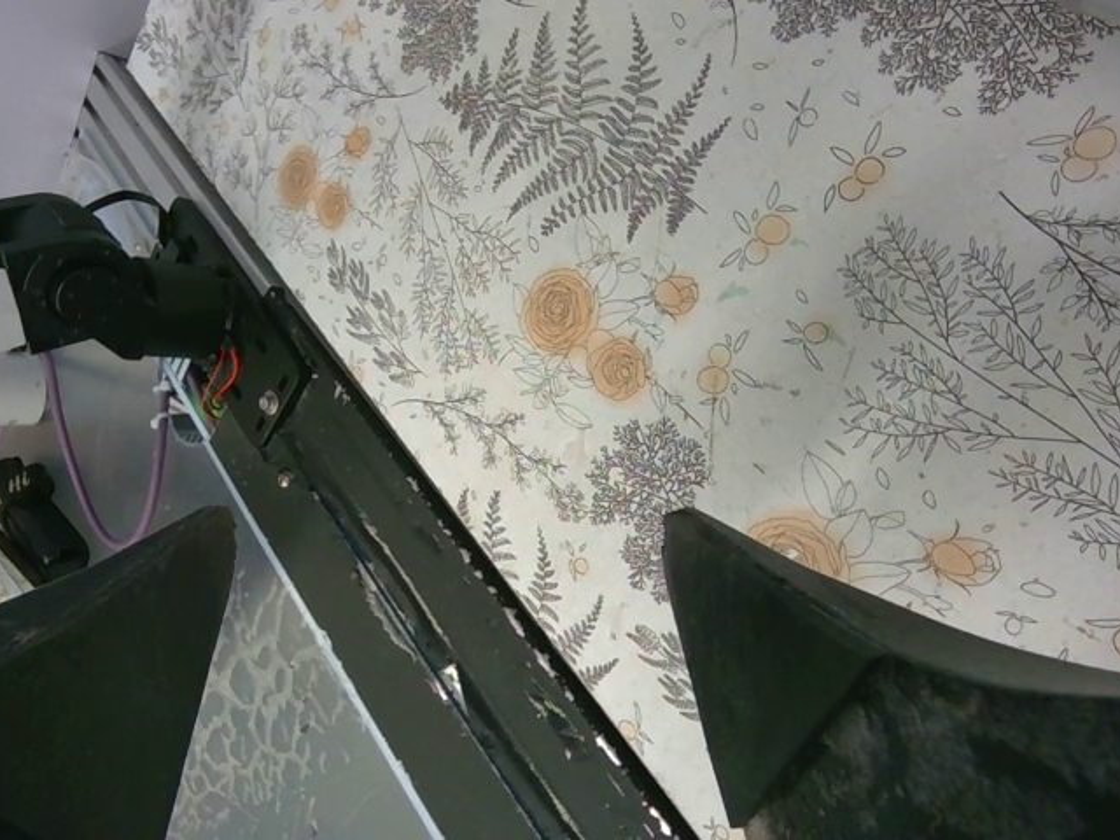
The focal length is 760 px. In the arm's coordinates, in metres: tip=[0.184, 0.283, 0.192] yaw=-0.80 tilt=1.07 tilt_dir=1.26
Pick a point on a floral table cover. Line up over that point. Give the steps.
Floral table cover: at (725, 254)
Spot straight below the gripper: (770, 479)
Offset right in the picture ≈ -0.015 m
Offset up in the picture ≈ 0.087 m
Picture right, in the arm's axes = (cos(yaw), sin(yaw)) = (cos(-0.80), sin(-0.80)) = (0.697, -0.717)
Picture up, in the arm's axes = (-sin(yaw), cos(yaw)) = (0.717, 0.697)
Move = offset right × picture right + offset up × picture up = -0.015 × (0.697, -0.717) + 0.087 × (0.717, 0.697) = (0.052, 0.071) m
New position = tip + move = (0.184, 0.283) + (0.052, 0.071) = (0.236, 0.354) m
Length of the move = √(0.052² + 0.071²) = 0.088 m
Already lined up (within 0.02 m)? 0.088 ≥ 0.02, so no
